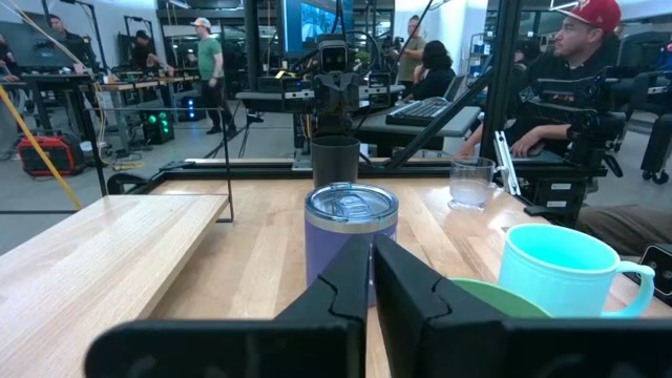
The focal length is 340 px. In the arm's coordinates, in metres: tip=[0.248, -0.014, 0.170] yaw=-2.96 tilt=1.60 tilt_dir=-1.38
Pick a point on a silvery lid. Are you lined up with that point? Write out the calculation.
Silvery lid: pixel (343, 203)
Where the gripper would land if lowered vertically: below the image
Gap right in the image: about -0.006 m
Gap up in the image: about 0.244 m
Image right, in the arm's axes = (cos(yaw), sin(yaw)) = (cos(-2.96), sin(-2.96)) = (-0.984, -0.181)
Image up, in the arm's axes = (-sin(yaw), cos(yaw)) = (0.181, -0.984)
Move = gap right * image right + gap up * image up = -0.006 * (-0.984, -0.181) + 0.244 * (0.181, -0.984) = (0.050, -0.239) m
Target = tip + move = (0.248, -0.014) + (0.050, -0.239) = (0.298, -0.253) m
Length of the move = sqrt(0.050^2 + (-0.239)^2) = 0.244 m
Lined up (within 0.02 m)? 0.244 >= 0.02, so no
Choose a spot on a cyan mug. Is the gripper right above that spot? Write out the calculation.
Cyan mug: pixel (568, 279)
Where the gripper would land if lowered vertically: below the image
Gap right in the image: about 0.169 m
Gap up in the image: about 0.133 m
Image right, in the arm's axes = (cos(yaw), sin(yaw)) = (cos(-2.96), sin(-2.96)) = (-0.984, -0.181)
Image up, in the arm's axes = (-sin(yaw), cos(yaw)) = (0.181, -0.984)
Move = gap right * image right + gap up * image up = 0.169 * (-0.984, -0.181) + 0.133 * (0.181, -0.984) = (-0.142, -0.161) m
Target = tip + move = (0.248, -0.014) + (-0.142, -0.161) = (0.106, -0.175) m
Length of the move = sqrt((-0.142)^2 + (-0.161)^2) = 0.215 m
Lined up (within 0.02 m)? 0.215 >= 0.02, so no
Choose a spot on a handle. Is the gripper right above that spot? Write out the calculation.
Handle: pixel (637, 306)
Where the gripper would land if lowered vertically: below the image
Gap right in the image: about 0.253 m
Gap up in the image: about 0.156 m
Image right, in the arm's axes = (cos(yaw), sin(yaw)) = (cos(-2.96), sin(-2.96)) = (-0.984, -0.181)
Image up, in the arm's axes = (-sin(yaw), cos(yaw)) = (0.181, -0.984)
Move = gap right * image right + gap up * image up = 0.253 * (-0.984, -0.181) + 0.156 * (0.181, -0.984) = (-0.221, -0.199) m
Target = tip + move = (0.248, -0.014) + (-0.221, -0.199) = (0.027, -0.213) m
Length of the move = sqrt((-0.221)^2 + (-0.199)^2) = 0.297 m
Lined up (within 0.02 m)? 0.297 >= 0.02, so no
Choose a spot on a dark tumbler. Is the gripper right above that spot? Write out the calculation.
Dark tumbler: pixel (334, 148)
Where the gripper would land if lowered vertically: below the image
Gap right in the image: about -0.019 m
Gap up in the image: about 0.378 m
Image right, in the arm's axes = (cos(yaw), sin(yaw)) = (cos(-2.96), sin(-2.96)) = (-0.984, -0.181)
Image up, in the arm's axes = (-sin(yaw), cos(yaw)) = (0.181, -0.984)
Move = gap right * image right + gap up * image up = -0.019 * (-0.984, -0.181) + 0.378 * (0.181, -0.984) = (0.087, -0.369) m
Target = tip + move = (0.248, -0.014) + (0.087, -0.369) = (0.335, -0.383) m
Length of the move = sqrt(0.087^2 + (-0.369)^2) = 0.379 m
Lined up (within 0.02 m)? 0.379 >= 0.02, so no
